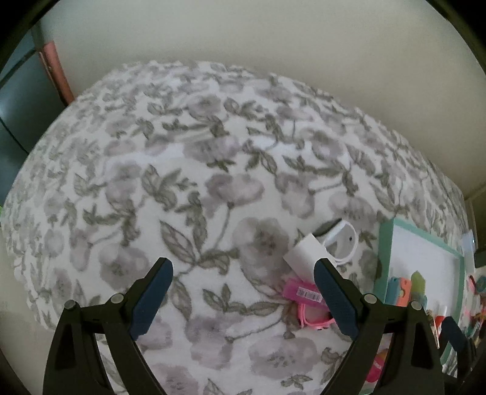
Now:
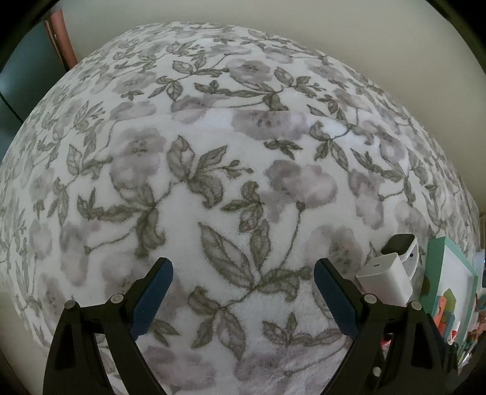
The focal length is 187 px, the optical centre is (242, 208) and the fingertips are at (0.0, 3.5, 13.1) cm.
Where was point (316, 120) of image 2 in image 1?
[247, 139]
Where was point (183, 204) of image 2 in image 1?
[151, 210]
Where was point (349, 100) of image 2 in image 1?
[290, 114]
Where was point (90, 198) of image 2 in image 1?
[92, 210]
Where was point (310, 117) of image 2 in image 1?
[242, 138]
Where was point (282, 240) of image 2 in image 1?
[215, 230]
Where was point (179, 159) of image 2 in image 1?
[149, 180]
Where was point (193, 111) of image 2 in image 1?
[158, 146]
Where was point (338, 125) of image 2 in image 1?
[268, 140]
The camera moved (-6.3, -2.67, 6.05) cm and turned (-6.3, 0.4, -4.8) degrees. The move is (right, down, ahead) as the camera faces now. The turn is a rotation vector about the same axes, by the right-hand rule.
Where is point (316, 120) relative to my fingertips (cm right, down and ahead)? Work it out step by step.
Same point in image 1: (247, 139)
Lens distortion: too large to triangulate
Estimated depth ≈ 16.7 cm
Right of the camera ≈ 7.7 cm
Down from the camera ≈ -9.1 cm
Offset = (right, down, depth) - fingertips = (7.7, -9.1, 16.7) - (0.0, 3.5, 13.1) = (7.7, -12.6, 3.6) cm
Is that point where the fingertips would close? no
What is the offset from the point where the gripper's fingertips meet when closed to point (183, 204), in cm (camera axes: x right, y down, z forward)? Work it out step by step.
Same point in image 1: (151, 210)
Lens distortion: too large to triangulate
Estimated depth ≈ 14.4 cm
Right of the camera ≈ -4.7 cm
Down from the camera ≈ -0.3 cm
Offset = (right, down, depth) - fingertips = (-4.7, -0.3, 14.4) - (0.0, 3.5, 13.1) = (-4.7, -3.8, 1.3) cm
Is that point where the fingertips would close? no
